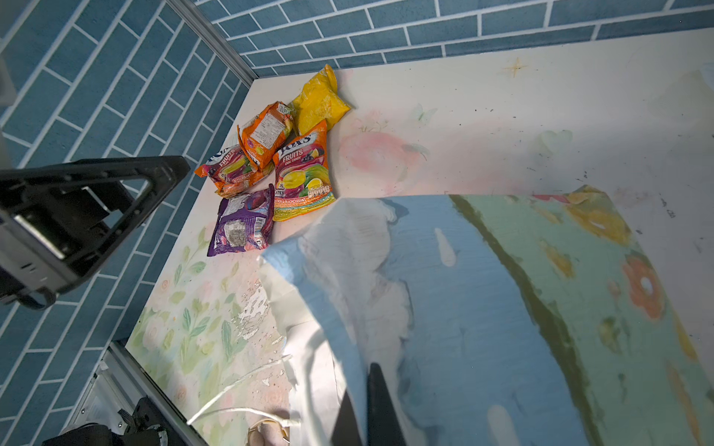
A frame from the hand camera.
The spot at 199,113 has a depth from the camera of 65 cm.
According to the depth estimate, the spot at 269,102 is 63 cm from the camera.
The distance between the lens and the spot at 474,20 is 40 cm.
